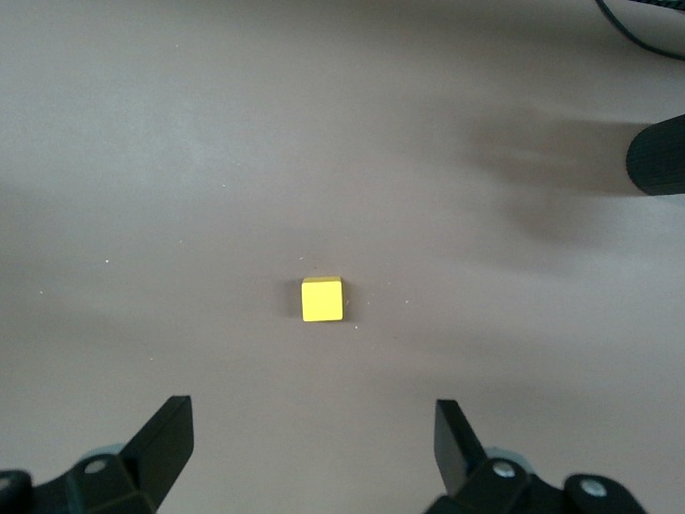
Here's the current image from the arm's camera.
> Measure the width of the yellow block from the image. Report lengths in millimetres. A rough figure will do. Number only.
49
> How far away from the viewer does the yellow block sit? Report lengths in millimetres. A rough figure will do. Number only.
517
